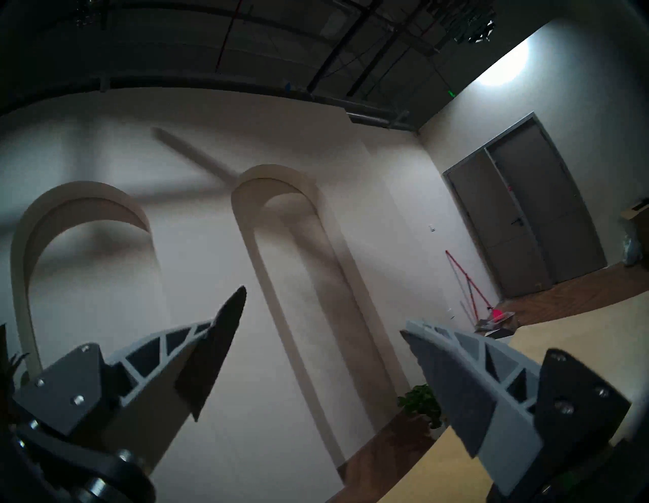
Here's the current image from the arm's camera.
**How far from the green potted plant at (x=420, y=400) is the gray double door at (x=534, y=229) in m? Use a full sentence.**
distance from the gray double door at (x=534, y=229) to the green potted plant at (x=420, y=400) is roughly 2.852m

